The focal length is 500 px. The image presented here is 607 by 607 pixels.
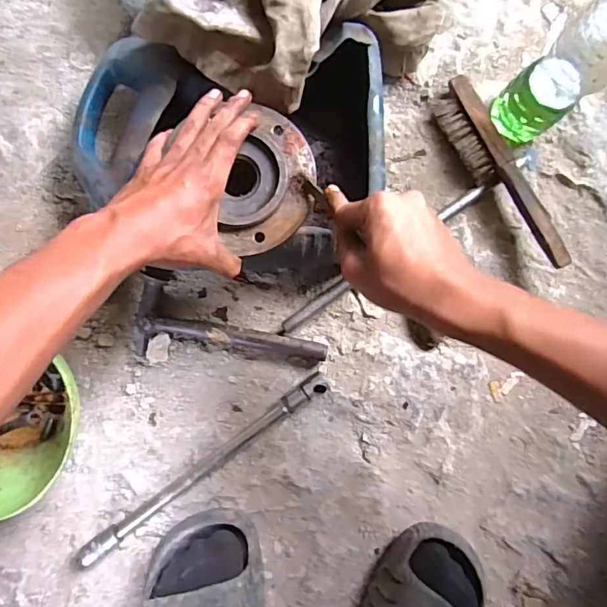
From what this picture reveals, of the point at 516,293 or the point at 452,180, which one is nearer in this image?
the point at 516,293

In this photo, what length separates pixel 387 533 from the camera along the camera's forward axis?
54.3cm

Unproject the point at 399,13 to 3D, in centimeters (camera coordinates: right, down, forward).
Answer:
(9.4, -28.3, 48.5)

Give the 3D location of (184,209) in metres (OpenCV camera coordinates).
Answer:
(-0.093, -0.074, 0.392)

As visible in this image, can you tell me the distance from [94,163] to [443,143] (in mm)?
375

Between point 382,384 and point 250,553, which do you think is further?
point 382,384

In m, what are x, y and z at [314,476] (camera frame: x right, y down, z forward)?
(0.012, 0.188, 0.545)

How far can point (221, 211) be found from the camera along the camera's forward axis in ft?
1.42

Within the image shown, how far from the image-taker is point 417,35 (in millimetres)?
497

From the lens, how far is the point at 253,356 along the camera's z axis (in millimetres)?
550

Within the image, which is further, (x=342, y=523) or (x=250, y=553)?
(x=342, y=523)

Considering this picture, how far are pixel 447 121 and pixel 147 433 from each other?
471 mm

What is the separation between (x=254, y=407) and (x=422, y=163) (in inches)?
13.09

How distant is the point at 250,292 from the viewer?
55.5 centimetres

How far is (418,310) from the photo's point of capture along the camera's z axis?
1.107 feet

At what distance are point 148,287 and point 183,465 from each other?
7.57 inches

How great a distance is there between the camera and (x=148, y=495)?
52.5 cm

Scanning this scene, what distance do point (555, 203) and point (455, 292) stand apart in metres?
0.34

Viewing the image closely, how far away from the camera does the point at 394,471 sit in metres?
0.55

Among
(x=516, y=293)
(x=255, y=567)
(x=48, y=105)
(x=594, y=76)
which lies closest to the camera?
(x=516, y=293)

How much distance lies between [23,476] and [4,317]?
30.3 centimetres

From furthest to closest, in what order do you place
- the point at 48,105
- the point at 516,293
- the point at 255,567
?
the point at 48,105
the point at 255,567
the point at 516,293

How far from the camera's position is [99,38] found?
1.791 feet
